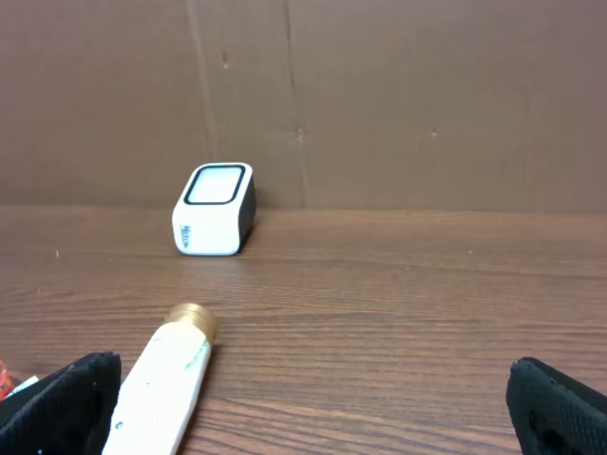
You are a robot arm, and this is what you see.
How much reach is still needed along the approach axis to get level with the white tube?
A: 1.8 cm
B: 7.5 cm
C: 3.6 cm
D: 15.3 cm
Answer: D
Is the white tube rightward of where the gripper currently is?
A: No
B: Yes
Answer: A
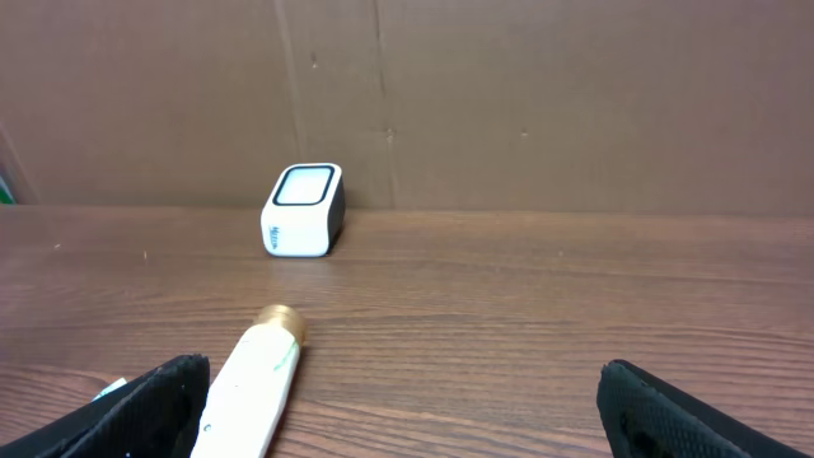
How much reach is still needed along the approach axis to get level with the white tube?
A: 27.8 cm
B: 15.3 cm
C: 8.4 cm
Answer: B
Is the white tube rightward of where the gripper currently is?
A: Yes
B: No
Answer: B
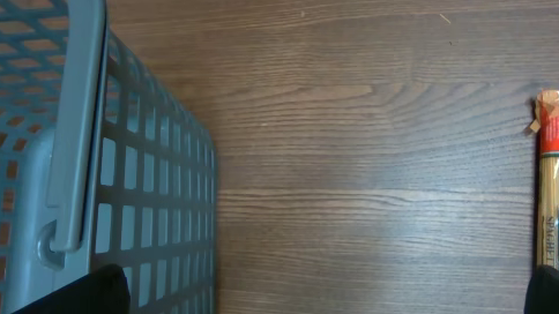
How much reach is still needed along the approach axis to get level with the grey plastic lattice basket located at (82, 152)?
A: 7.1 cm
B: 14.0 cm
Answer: A
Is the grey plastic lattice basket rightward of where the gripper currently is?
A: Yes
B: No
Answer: B
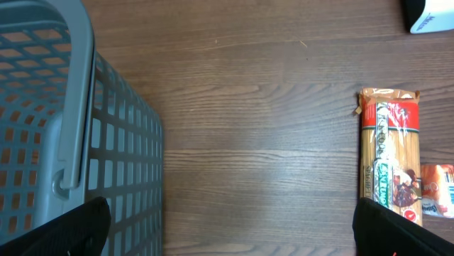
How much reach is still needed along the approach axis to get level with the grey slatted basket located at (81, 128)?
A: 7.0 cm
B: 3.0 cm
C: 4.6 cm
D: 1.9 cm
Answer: A
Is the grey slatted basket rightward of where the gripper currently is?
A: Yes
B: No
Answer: B
